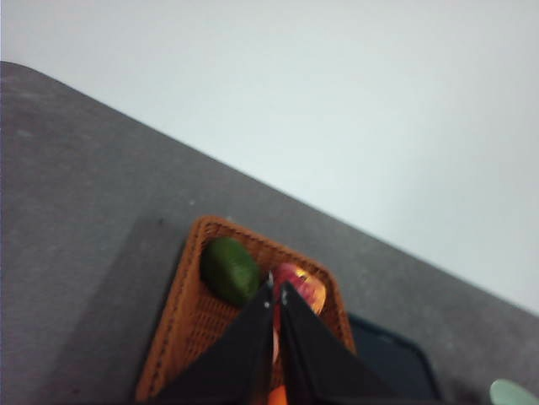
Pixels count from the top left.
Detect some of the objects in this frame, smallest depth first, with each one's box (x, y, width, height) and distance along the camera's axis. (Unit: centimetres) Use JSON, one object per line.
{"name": "brown wicker basket", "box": [136, 216, 219, 186], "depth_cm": 38.7}
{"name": "green avocado", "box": [200, 237, 61, 70], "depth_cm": 41.0}
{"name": "red apple", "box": [272, 263, 54, 68], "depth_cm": 41.1}

